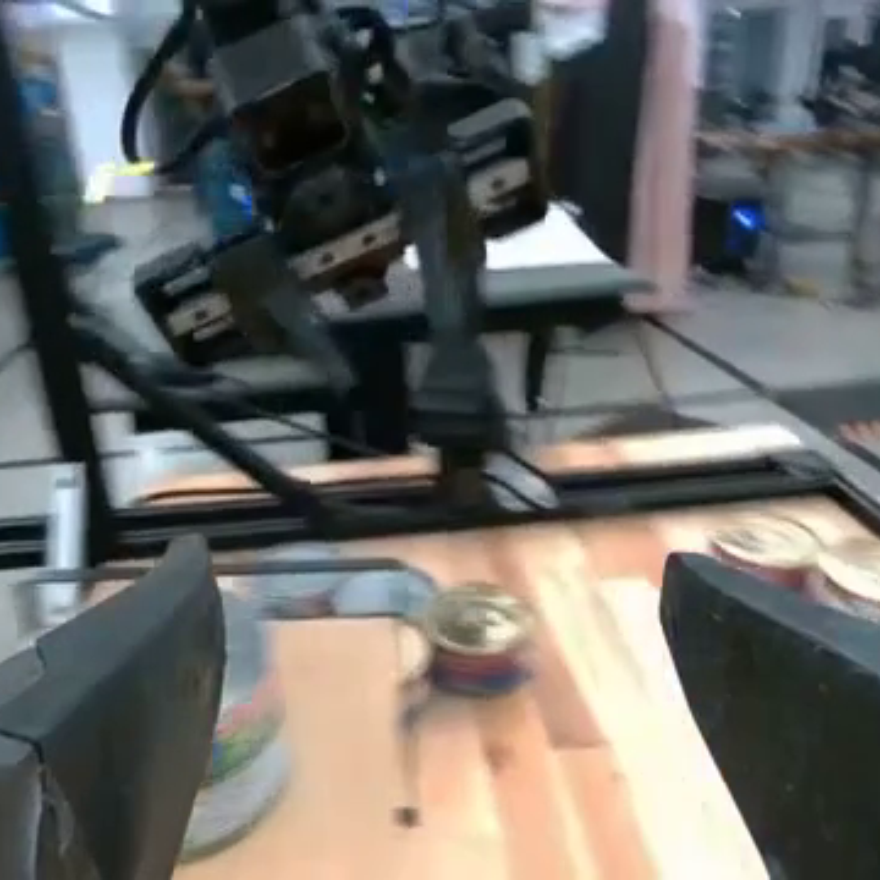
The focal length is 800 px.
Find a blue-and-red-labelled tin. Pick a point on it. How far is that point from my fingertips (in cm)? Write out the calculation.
Where the fingertips would meet: pixel (457, 579), depth ≈ 10.9 cm
Blue-and-red-labelled tin: pixel (480, 624), depth ≈ 58.1 cm
Ahead = object depth - fingertip depth = 58.1 - 10.9 = 47.2 cm
Right of the fingertips ≈ 6.2 cm
Down from the fingertips ≈ 11.3 cm
Straight-line distance = sqrt(ahead^2 + right^2 + down^2) = sqrt(47.2^2 + 6.2^2 + 11.3^2) = 48.9 cm
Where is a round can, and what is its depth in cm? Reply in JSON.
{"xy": [876, 583], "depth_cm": 59.0}
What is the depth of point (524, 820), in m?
0.470
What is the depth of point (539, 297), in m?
1.086
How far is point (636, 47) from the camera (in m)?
3.330
